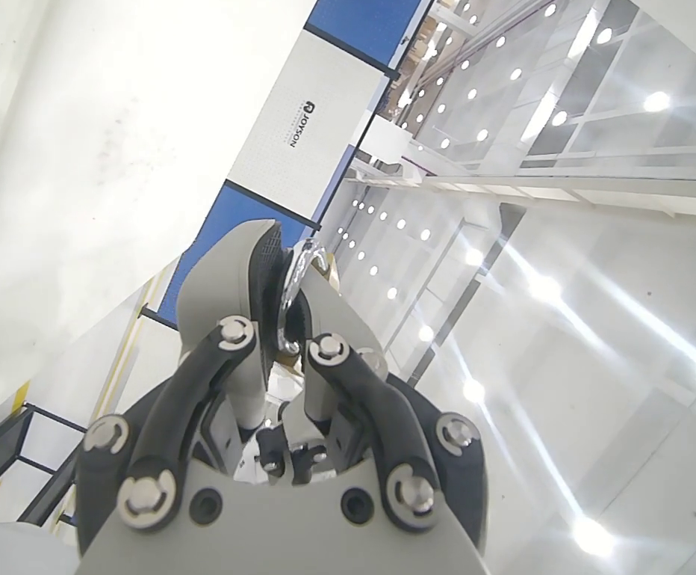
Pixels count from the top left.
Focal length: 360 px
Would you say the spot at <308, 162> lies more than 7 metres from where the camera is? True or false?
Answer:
false
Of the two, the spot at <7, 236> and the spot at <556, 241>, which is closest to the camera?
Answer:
the spot at <7, 236>
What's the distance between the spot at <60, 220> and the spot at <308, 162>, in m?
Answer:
3.12 metres
